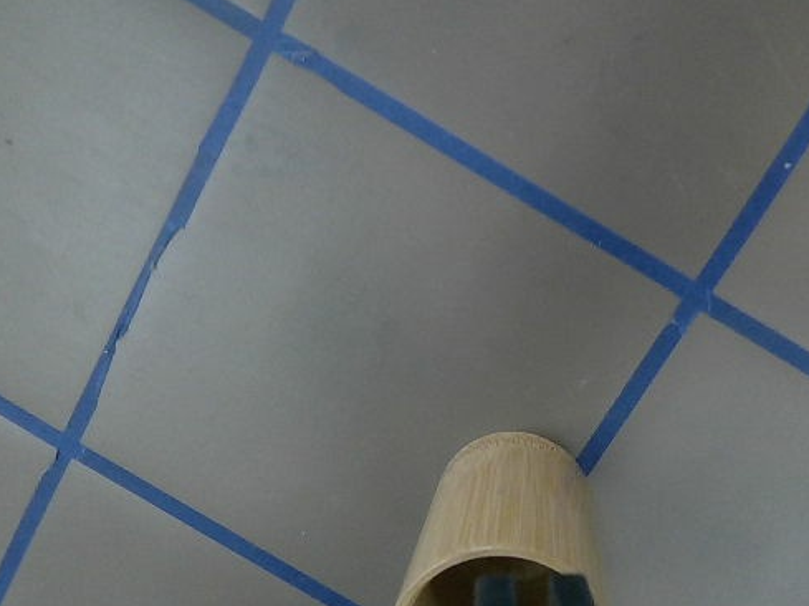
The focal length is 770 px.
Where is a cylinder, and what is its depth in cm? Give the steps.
Pixel: (512, 500)
Opposite edges: (411, 562), (593, 536)
Size in pixels = sqrt((593 - 411)^2 + (562 - 536)^2) = 184 px
Real size: about 7.5 cm
Depth = focal length * real size / size in pixels = 770 * 7.5 / 184 = 31.4 cm
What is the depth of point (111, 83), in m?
0.371
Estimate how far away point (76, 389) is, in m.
0.405
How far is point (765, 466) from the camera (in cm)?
37.9
